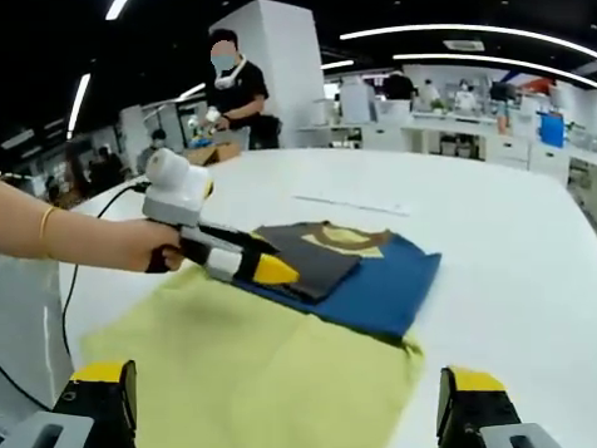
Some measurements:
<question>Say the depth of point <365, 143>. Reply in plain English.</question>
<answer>About 2.41 meters from the camera.</answer>
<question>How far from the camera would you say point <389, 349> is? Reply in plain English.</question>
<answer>It's about 0.22 meters away.</answer>
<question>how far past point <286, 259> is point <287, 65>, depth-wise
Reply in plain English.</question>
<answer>It's 2.36 meters deeper.</answer>
